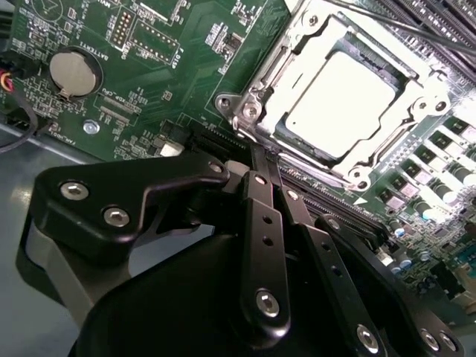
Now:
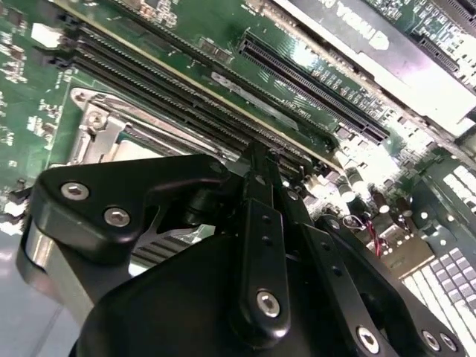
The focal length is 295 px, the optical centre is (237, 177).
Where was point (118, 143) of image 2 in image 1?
[326, 57]
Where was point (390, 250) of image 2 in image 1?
out of view
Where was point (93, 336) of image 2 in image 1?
on the gripper
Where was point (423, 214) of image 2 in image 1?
out of view
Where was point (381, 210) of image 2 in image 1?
out of view
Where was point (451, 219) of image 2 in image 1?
out of view
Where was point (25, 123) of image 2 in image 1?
[205, 33]
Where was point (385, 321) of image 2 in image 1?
on the gripper
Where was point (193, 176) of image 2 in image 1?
on the gripper
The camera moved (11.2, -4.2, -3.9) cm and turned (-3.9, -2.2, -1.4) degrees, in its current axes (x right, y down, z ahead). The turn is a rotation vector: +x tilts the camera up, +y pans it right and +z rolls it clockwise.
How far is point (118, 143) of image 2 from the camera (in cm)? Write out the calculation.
Same point in image 1: (326, 57)
Lens distortion: small
Without the rotation = (326, 57) rotated by (3.9, 2.2, 1.4) degrees = (345, 34)
Shift in x = 345 - 118 = 227 px
Pixels from centre = 345 - 237 = 108 px
Depth = (focal length * move right - pixels from centre * move ahead) / shift = (295 * 11.2 - 108 * (-3.9)) / 227 = (3304 - (-421.2)) / 227 = 3725.2 / 227 = 16.4 cm
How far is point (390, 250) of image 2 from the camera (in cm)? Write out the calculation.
Same point in image 1: out of view, so can't triangulate
Depth: about 19.3 cm
